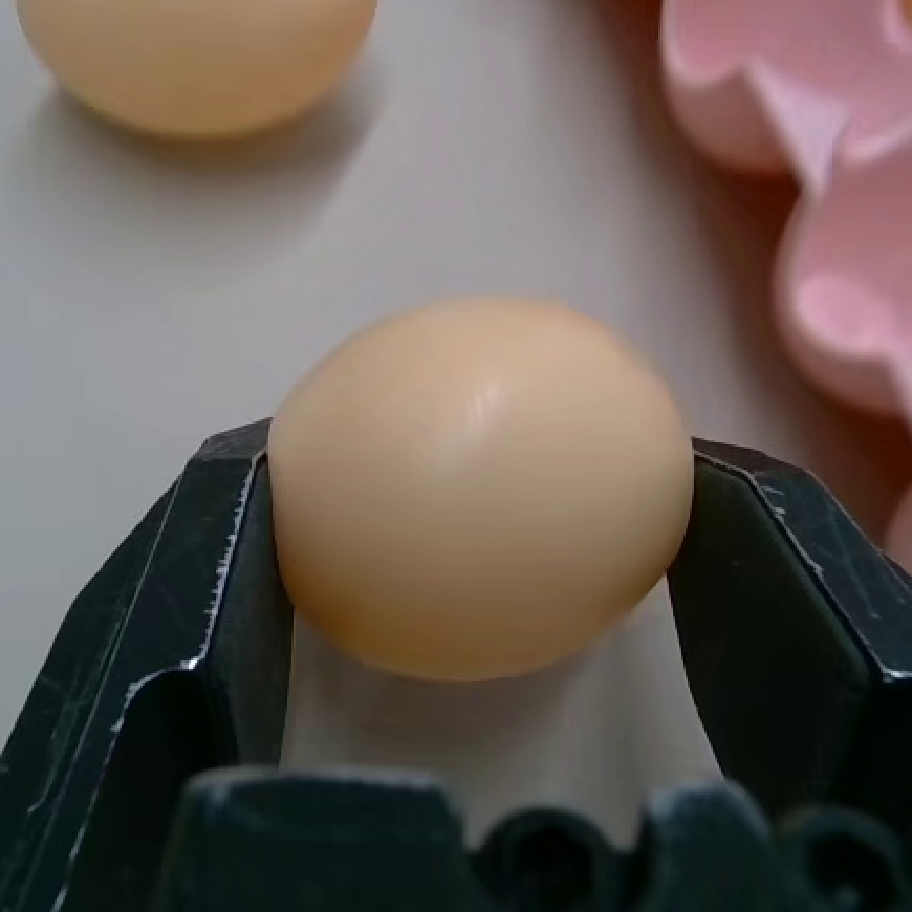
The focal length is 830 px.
Q1. is the egg near (483, 460) over 1.9 centimeters wide
Yes or no?
A1. Yes.

Q2. depth from camera for the egg near (483, 460)
A2. 7.4 centimeters.

